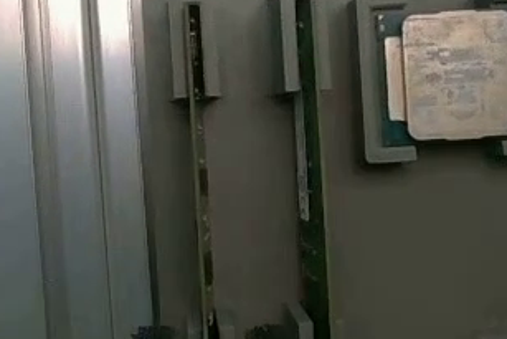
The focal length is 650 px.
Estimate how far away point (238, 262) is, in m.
0.23
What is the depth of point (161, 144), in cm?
23.6
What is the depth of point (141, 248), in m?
0.24
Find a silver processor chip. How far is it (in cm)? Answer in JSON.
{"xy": [466, 63], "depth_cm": 21.9}
